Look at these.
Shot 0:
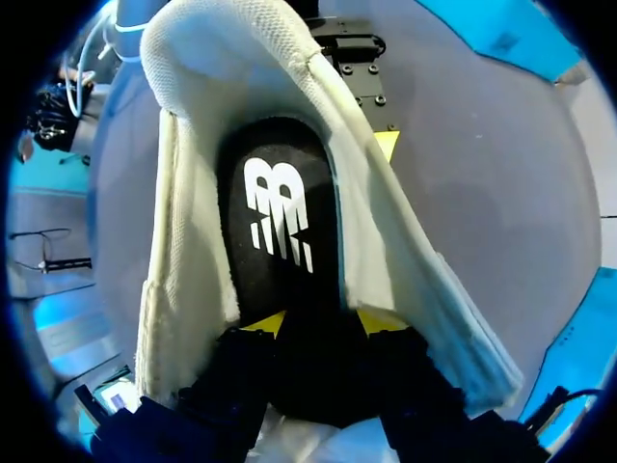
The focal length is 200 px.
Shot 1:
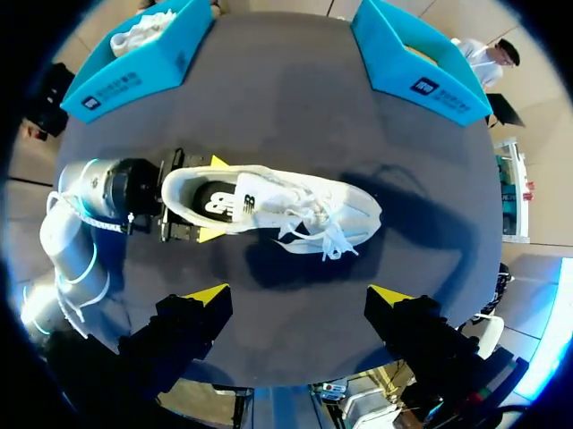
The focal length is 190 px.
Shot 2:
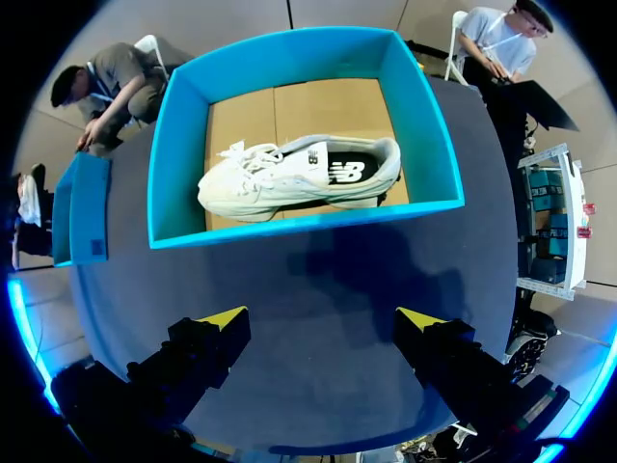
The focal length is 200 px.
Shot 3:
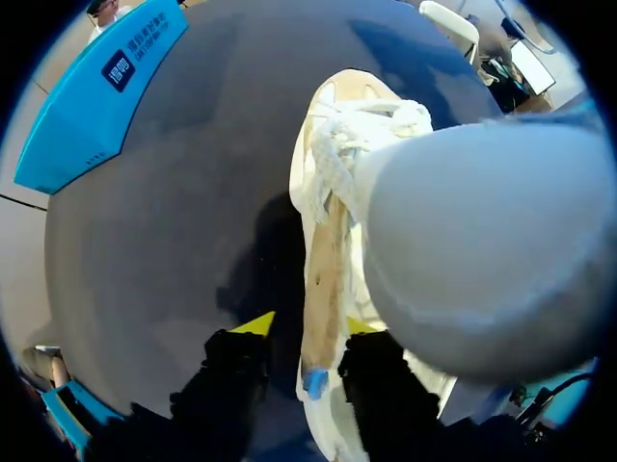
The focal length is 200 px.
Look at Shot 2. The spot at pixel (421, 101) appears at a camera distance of 20.2 centimetres.
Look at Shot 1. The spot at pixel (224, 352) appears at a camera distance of 27.2 centimetres.
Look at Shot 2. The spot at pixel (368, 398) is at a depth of 32.4 centimetres.
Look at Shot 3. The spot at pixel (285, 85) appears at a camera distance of 17.6 centimetres.
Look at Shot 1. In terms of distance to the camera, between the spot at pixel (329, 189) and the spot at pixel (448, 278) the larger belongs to the spot at pixel (448, 278).
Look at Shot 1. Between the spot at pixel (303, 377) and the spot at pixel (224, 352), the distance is 17.4 centimetres.
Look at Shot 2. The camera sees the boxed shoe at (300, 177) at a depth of 20.2 centimetres.
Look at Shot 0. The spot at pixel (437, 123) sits 12.3 centimetres from the camera.
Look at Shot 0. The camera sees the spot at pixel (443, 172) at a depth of 12.4 centimetres.
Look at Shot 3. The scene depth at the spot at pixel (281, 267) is 15.7 centimetres.
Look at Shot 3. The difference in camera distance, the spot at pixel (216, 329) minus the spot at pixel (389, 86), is -3.4 centimetres.
